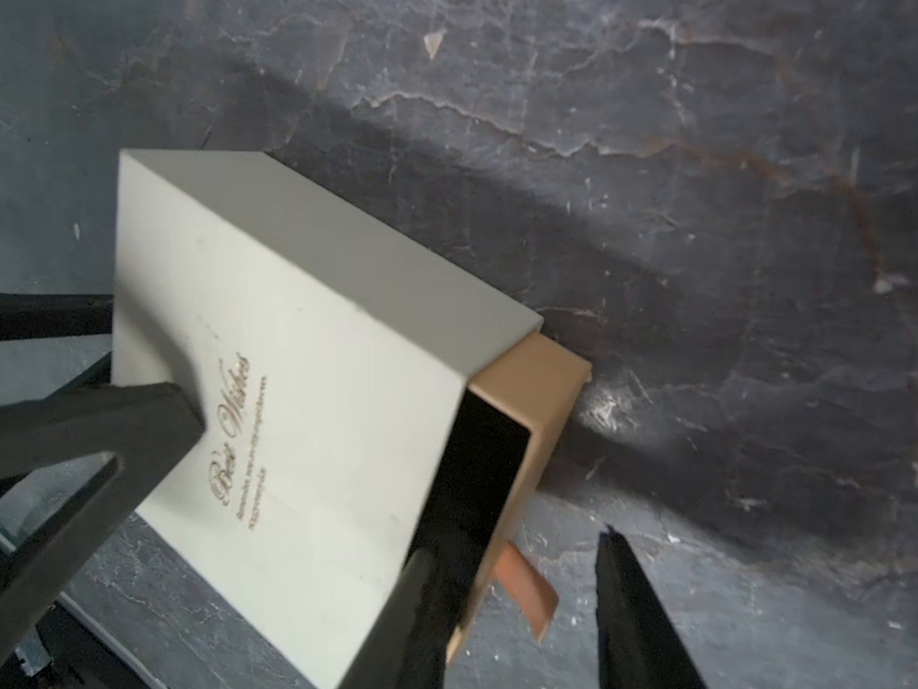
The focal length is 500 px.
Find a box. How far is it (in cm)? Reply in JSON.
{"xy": [365, 373], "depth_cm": 9.3}
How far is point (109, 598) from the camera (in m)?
0.245
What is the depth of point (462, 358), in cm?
8.9
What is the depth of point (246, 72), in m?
0.134
